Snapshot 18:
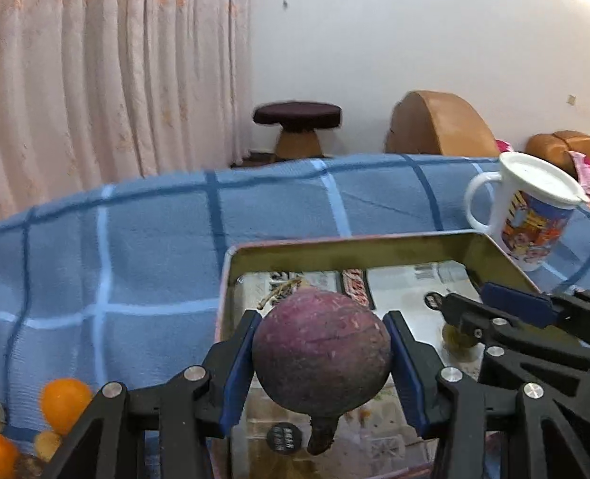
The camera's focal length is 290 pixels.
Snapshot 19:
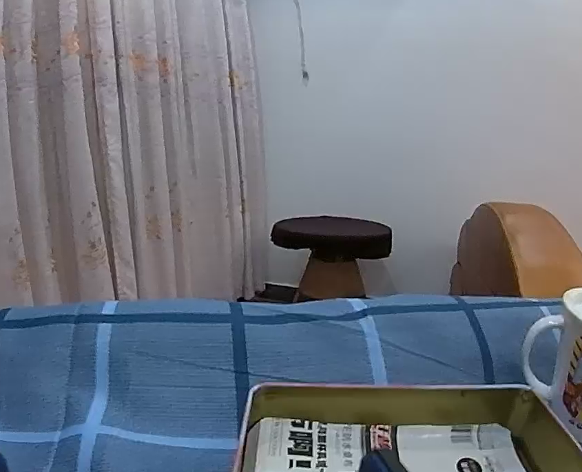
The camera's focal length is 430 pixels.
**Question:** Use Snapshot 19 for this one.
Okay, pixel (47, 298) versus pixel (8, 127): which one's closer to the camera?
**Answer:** pixel (8, 127)

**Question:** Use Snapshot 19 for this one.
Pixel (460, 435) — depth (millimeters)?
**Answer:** approx. 256 mm

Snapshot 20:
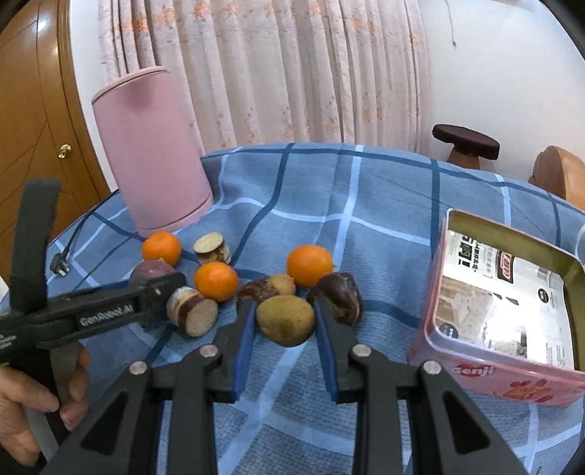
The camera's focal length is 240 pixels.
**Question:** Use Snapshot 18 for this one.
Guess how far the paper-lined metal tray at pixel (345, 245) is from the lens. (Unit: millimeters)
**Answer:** approx. 202 mm

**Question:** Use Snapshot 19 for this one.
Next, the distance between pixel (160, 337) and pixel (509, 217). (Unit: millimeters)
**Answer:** approx. 1300 mm

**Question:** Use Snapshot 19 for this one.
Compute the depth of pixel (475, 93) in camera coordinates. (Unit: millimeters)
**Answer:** approx. 2174 mm

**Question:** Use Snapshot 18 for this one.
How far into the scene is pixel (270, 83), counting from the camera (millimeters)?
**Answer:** approx. 2226 mm

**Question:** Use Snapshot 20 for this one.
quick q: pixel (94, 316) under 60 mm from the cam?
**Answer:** nope

